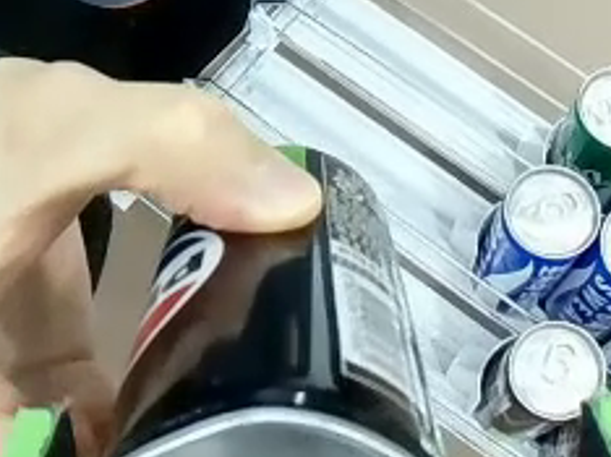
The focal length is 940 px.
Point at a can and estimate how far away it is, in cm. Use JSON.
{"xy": [544, 223], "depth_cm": 47.7}
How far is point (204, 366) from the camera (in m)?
0.15
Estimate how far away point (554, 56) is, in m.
0.67
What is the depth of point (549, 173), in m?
0.49
